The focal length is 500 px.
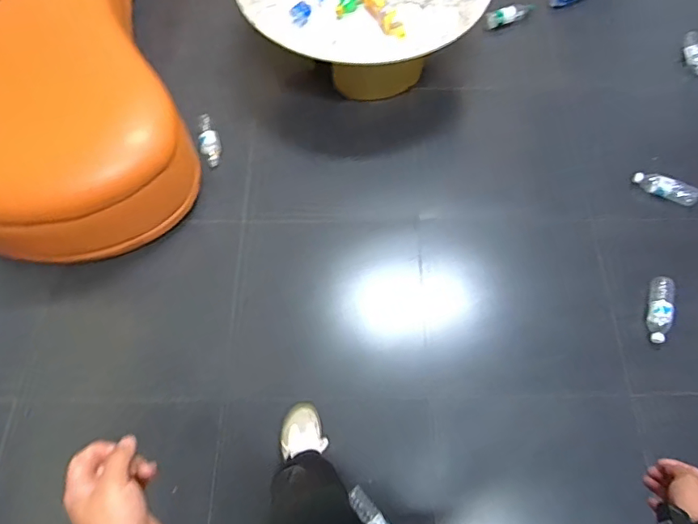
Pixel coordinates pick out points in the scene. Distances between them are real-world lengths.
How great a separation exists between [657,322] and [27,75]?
193.9 centimetres

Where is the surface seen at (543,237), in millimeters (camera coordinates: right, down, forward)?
(604, -75, 1521)

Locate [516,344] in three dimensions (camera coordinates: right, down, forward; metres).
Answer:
(0.509, 0.250, 1.489)

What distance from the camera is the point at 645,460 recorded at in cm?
135.2

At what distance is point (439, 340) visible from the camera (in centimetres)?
152.5

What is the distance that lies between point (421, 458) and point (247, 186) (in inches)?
39.30

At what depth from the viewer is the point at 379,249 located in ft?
5.11

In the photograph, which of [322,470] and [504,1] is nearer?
[322,470]

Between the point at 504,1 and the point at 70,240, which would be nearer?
the point at 70,240

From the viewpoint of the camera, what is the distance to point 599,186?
1676 millimetres

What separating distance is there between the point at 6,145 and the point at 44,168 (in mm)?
127

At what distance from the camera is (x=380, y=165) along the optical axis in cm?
164.0

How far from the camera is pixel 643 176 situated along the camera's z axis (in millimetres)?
1579

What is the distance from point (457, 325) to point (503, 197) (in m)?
0.43

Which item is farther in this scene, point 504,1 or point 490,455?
point 504,1

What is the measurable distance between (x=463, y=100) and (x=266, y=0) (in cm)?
79.9

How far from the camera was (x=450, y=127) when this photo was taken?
186.8 centimetres

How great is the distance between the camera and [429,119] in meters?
1.89

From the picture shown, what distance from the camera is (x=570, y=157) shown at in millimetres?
1726

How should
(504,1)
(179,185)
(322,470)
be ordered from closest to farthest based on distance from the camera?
(322,470), (179,185), (504,1)

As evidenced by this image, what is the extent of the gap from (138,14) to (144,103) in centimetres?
68.2

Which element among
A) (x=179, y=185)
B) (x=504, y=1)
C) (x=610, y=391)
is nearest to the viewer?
(x=610, y=391)

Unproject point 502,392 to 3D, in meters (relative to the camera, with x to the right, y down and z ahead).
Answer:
(0.466, 0.394, 1.484)
